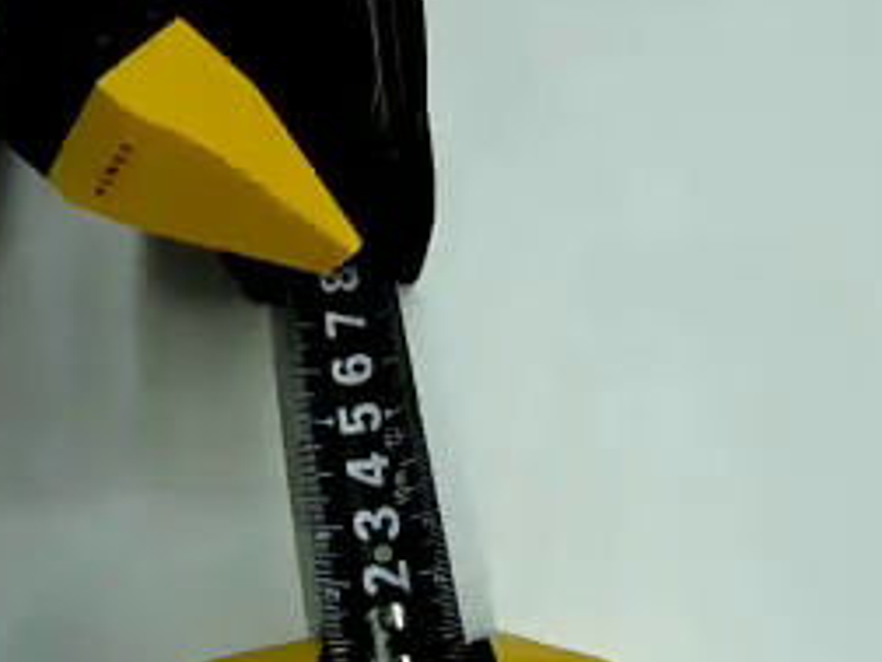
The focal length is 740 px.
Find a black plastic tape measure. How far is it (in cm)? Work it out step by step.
Location: (365, 488)
Endpoints: (298, 501), (433, 476)
Span in the image = √((433 − 298)² + (501 − 476)²) = 137 px
True span ≈ 2.5 cm
Distance = focal length × true span ÷ span in the image = 740 × 2.5 ÷ 137 = 13.5 cm
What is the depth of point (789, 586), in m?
0.131
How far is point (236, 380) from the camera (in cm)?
16.0
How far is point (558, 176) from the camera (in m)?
0.180
